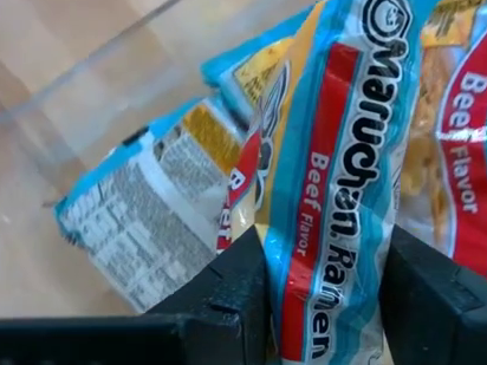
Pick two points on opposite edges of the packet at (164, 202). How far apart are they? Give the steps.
Actual size ≈ 9.2 cm
Edges: (95, 263), (242, 136)
Size in the image = √((242 - 95)² + (263 - 136)²) = 194 px
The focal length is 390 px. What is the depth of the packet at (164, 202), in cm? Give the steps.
Depth = focal length · actual size / size in the image = 390 · 9.2 / 194 = 18.5 cm
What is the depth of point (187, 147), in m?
0.180
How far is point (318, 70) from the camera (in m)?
0.074
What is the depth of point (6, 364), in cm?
3.5
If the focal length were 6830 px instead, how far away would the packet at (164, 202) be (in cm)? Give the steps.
Depth = focal length · actual size / size in the image = 6830 · 9.2 / 194 = 323.9 cm
